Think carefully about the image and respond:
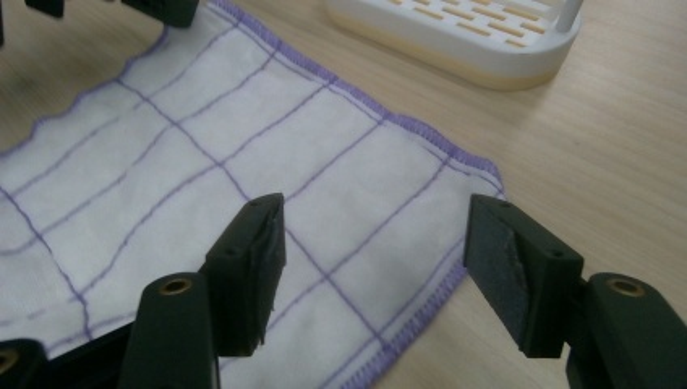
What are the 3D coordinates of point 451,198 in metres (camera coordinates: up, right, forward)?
(-0.002, 0.051, 0.166)

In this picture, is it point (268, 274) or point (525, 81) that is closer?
point (268, 274)

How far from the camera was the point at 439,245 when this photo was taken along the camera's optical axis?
155mm

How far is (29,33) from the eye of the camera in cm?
28.5

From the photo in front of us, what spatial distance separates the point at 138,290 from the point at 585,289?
17.0cm

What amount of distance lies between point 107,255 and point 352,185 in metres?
0.125

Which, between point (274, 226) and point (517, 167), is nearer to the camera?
point (274, 226)

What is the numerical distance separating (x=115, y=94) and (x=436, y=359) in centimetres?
24.9

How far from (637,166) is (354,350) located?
15.5 centimetres

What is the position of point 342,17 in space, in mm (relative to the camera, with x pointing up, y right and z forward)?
(119, 0, 235)

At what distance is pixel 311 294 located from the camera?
150 millimetres

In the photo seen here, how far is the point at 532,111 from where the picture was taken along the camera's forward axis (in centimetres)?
18.7

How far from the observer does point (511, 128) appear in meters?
0.183

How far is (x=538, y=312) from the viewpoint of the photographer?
0.235ft

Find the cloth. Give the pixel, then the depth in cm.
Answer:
(203, 162), 19.4 cm

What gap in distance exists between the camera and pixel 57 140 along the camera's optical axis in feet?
0.714

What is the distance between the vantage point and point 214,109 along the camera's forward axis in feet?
0.708

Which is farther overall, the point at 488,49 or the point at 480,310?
the point at 488,49
